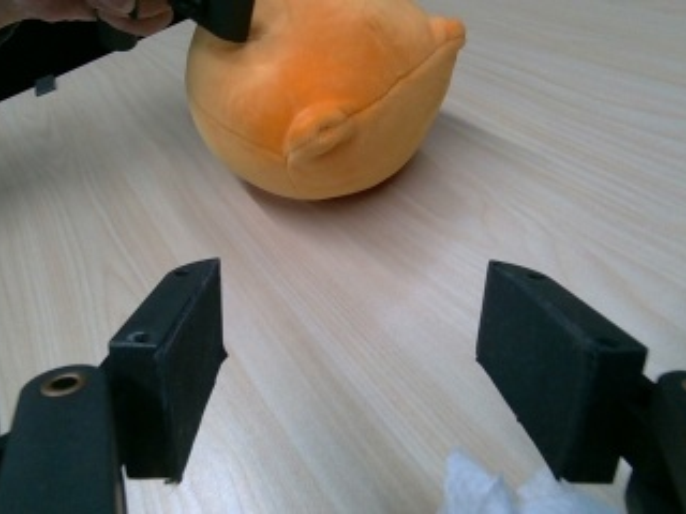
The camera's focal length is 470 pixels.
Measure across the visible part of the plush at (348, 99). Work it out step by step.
Real size ≈ 12.7 cm
Endpoints: (189, 99), (442, 99)
Apparent size = 442 - 189 = 253 px
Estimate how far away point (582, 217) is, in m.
0.22
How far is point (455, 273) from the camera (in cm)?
21.3
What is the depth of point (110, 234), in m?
0.29
